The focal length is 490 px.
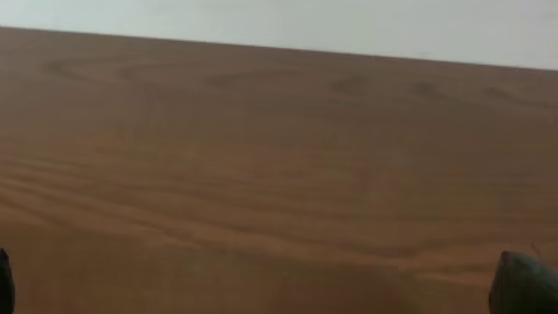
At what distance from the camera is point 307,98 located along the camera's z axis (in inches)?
19.91

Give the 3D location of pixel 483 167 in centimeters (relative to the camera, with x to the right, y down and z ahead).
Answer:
(17.1, 0.8, 42.1)

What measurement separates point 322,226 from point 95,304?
6.23 inches

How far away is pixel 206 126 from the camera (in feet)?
1.50

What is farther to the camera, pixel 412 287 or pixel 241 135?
pixel 241 135

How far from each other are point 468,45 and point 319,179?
295 millimetres

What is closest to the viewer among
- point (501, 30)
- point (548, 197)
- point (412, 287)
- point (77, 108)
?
point (412, 287)

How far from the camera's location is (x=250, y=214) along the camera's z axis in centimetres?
36.3

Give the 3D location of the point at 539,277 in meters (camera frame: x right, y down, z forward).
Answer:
(0.044, 0.020, 0.086)

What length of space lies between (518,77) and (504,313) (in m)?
0.53

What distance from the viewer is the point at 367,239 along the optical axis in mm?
346

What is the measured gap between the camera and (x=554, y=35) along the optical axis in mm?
553

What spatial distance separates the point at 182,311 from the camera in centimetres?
29.3

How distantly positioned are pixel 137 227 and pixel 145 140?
0.11m

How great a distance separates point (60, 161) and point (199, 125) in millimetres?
126

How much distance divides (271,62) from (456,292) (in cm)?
34.7

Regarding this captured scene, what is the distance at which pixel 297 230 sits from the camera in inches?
13.84

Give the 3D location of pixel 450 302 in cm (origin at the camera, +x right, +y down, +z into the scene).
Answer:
(10.2, 8.7, 30.7)

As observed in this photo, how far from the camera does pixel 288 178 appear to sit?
15.72 inches

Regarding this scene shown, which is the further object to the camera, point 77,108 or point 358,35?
point 358,35

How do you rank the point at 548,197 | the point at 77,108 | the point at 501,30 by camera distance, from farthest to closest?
1. the point at 501,30
2. the point at 77,108
3. the point at 548,197

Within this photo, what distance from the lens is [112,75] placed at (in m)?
0.53

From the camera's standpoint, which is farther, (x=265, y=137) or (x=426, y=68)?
(x=426, y=68)
